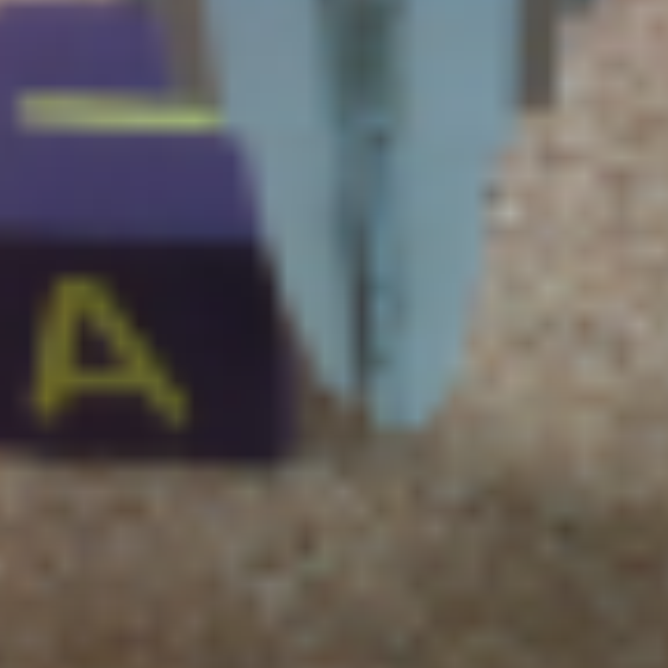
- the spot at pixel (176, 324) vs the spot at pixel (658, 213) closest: spot at pixel (176, 324)
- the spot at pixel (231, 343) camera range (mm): 193
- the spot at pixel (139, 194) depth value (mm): 184
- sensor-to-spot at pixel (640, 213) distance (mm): 235
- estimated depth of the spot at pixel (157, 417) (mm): 204
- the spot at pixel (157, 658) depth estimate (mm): 196
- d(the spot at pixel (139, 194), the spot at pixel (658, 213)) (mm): 77
